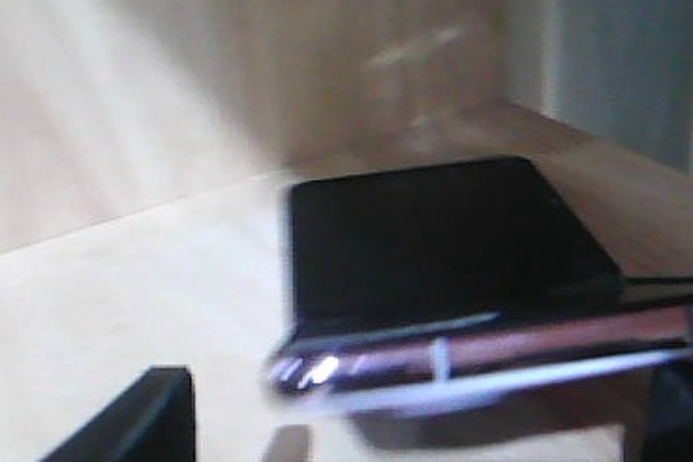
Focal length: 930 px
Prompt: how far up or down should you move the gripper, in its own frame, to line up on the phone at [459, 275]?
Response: Down 34 mm.

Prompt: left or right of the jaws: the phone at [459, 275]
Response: Right.

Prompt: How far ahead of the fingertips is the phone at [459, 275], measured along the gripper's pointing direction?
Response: Approximately 116 mm.

